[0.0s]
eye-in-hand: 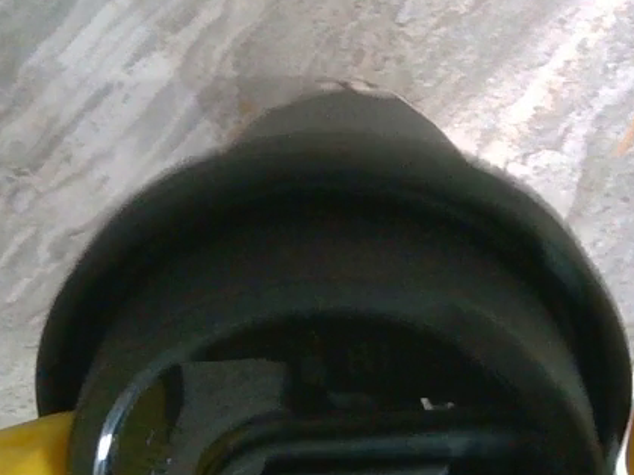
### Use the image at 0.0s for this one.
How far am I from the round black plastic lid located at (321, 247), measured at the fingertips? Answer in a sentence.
The Euclidean distance from the gripper fingertips to the round black plastic lid located at (321, 247) is 3.9 cm.

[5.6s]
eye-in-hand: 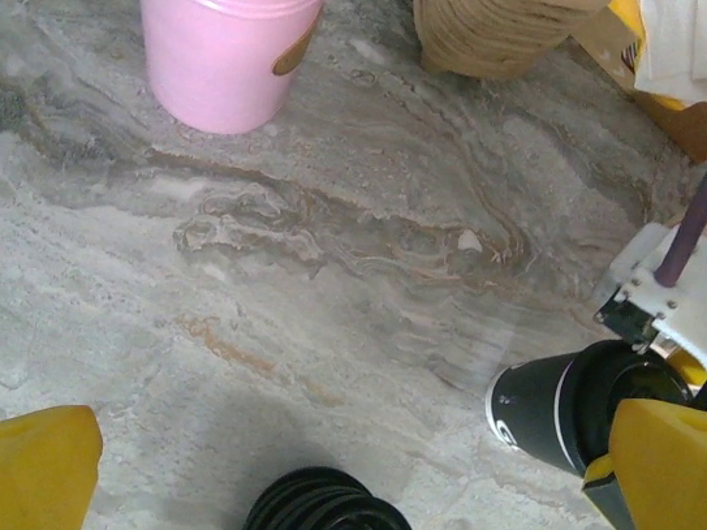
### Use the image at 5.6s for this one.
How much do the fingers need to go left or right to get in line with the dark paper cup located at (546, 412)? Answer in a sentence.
The sideways correction needed to align the end effector with the dark paper cup located at (546, 412) is 11.5 cm to the right.

